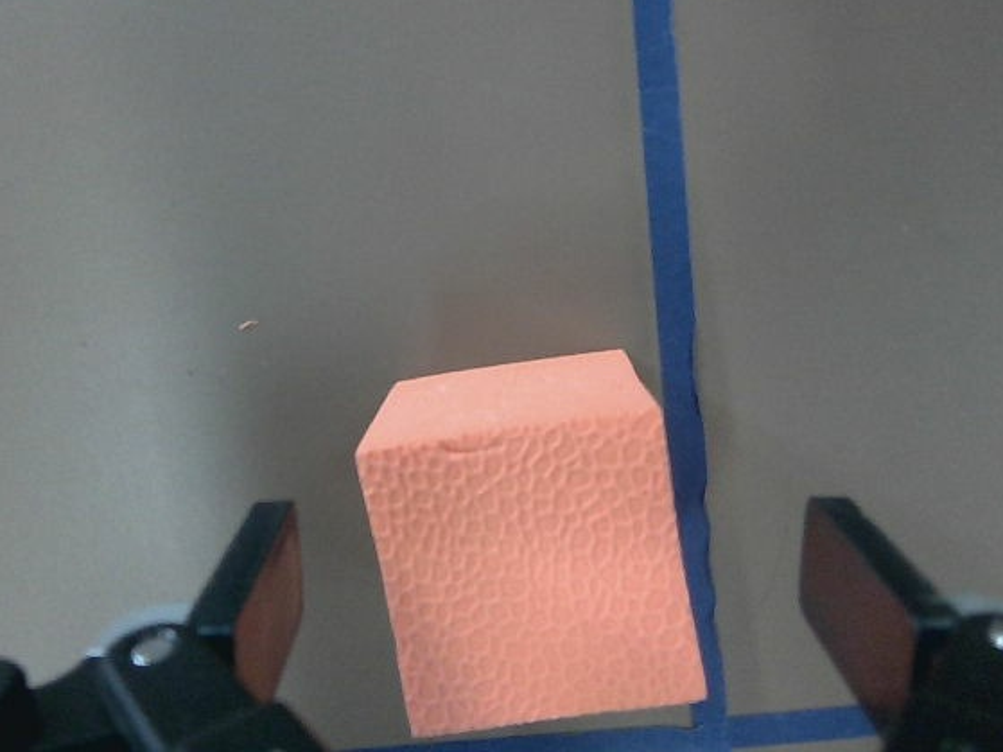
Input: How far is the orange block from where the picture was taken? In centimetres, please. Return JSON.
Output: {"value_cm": 15.2}
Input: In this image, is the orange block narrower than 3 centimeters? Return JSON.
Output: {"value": false}
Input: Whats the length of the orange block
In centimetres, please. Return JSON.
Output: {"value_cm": 7.8}
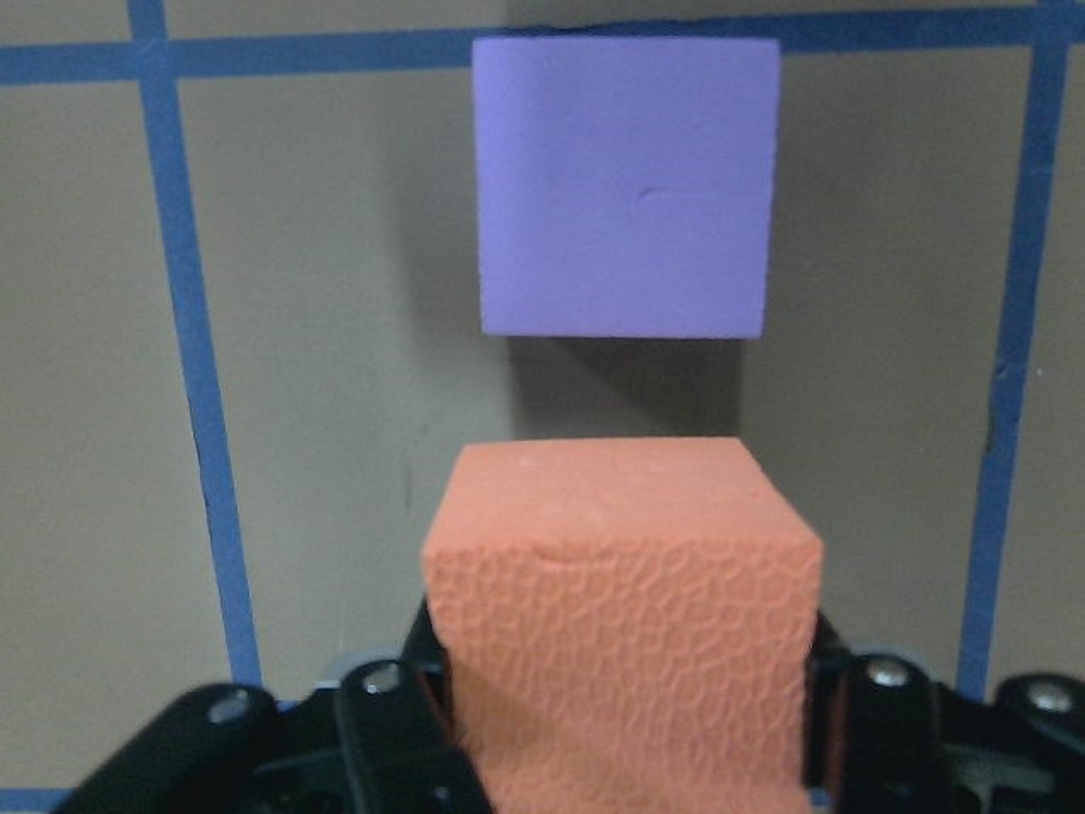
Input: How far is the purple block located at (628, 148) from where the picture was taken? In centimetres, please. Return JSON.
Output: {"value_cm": 15.1}
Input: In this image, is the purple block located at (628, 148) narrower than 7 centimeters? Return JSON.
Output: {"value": true}
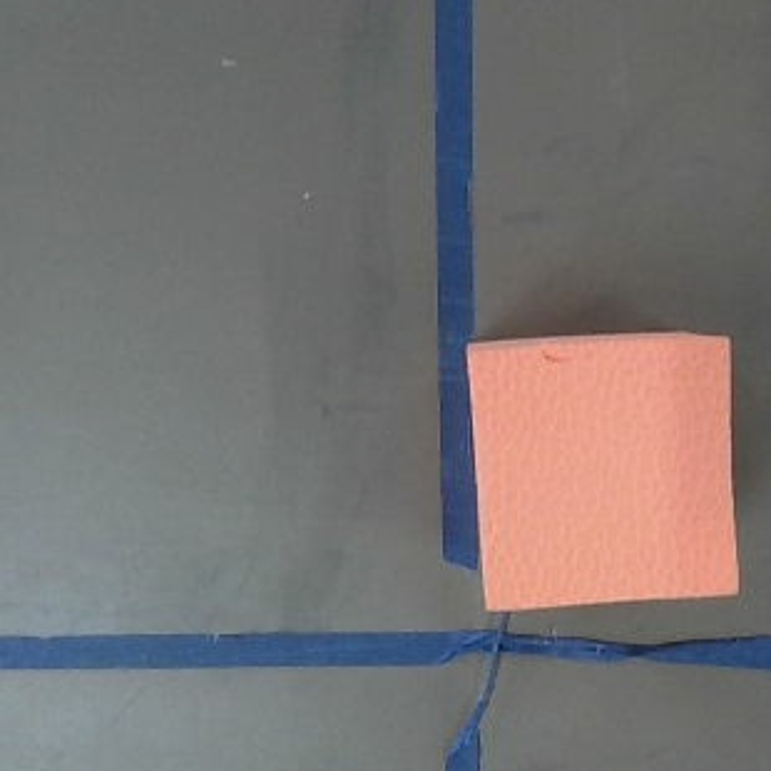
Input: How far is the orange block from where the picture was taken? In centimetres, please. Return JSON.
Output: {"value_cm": 26.0}
